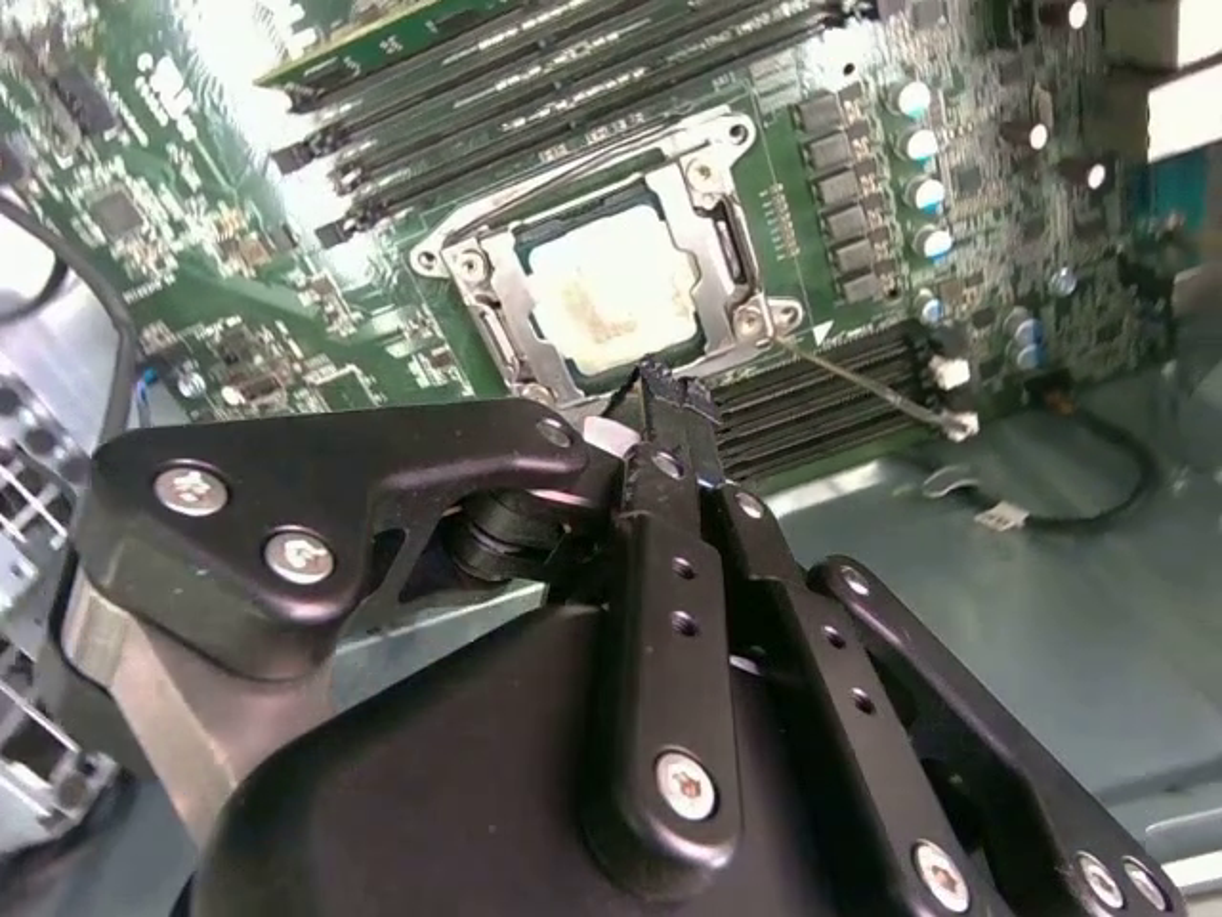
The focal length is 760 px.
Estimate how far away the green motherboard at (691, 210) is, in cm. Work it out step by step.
Real size ≈ 31.1 cm
Opposite edges: (37, 210), (1129, 210)
Size in the image = 1129 - 37 = 1092 px
Distance from the camera = focal length × real size / size in the image = 760 × 31.1 / 1092 = 21.6 cm
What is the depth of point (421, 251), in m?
0.217
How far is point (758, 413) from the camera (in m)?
0.247
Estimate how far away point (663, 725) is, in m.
0.067
